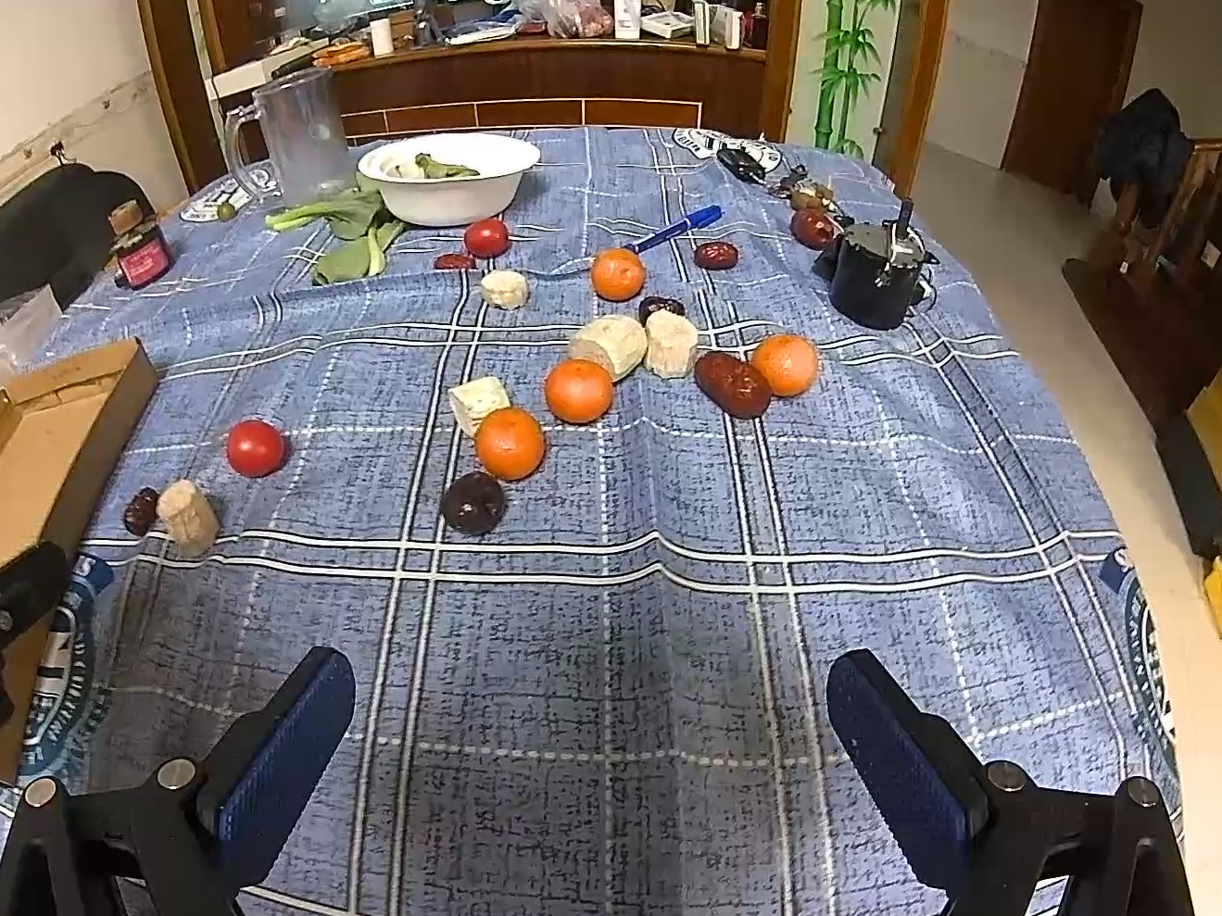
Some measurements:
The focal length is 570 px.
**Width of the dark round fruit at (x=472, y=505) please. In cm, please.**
2.6 centimetres

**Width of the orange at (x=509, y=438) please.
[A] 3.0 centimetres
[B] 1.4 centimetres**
A

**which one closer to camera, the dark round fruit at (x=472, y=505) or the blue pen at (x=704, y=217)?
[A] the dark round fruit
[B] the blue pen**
A

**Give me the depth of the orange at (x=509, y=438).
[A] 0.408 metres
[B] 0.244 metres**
B

